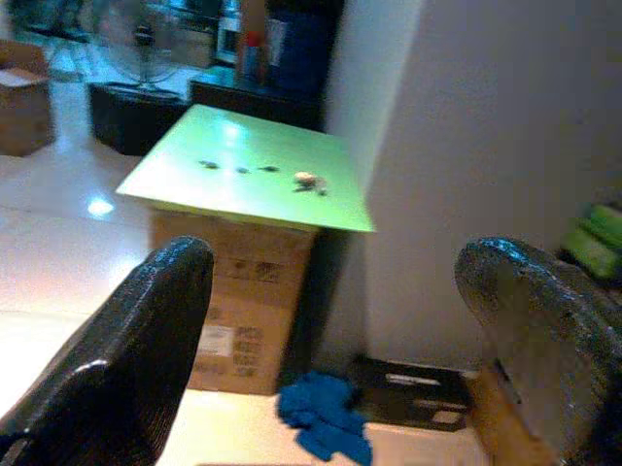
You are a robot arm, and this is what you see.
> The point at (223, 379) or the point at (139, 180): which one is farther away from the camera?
the point at (223, 379)
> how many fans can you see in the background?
There is one fan in the background.
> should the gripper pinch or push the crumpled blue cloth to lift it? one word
Pinch
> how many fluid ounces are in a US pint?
There are 16 US fluid ounces in a US pint.
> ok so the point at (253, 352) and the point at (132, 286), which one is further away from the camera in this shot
the point at (253, 352)
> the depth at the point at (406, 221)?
approximately 83.1 cm
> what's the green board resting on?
The green board is resting on top of a brown cardboard box.
